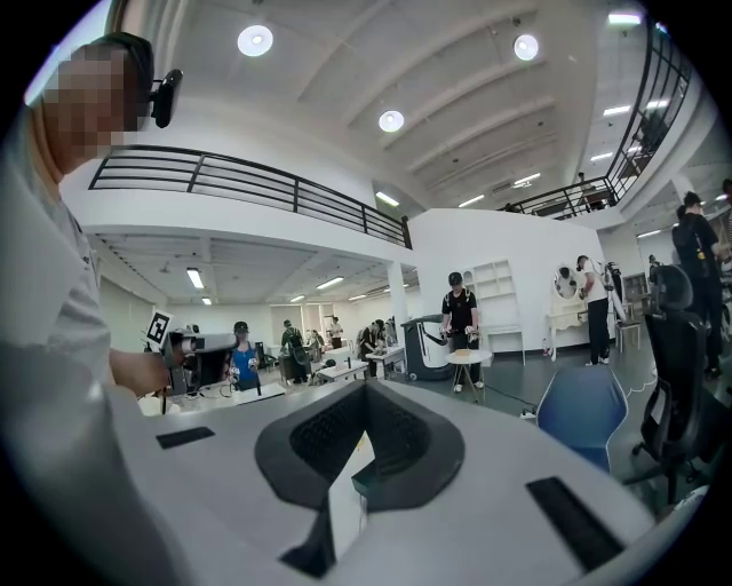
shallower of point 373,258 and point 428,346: Point 428,346
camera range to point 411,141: 4.30 m
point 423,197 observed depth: 5.89 m
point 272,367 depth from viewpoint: 5.85 m
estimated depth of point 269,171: 2.23 m
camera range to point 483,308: 3.08 m
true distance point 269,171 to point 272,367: 6.38 m
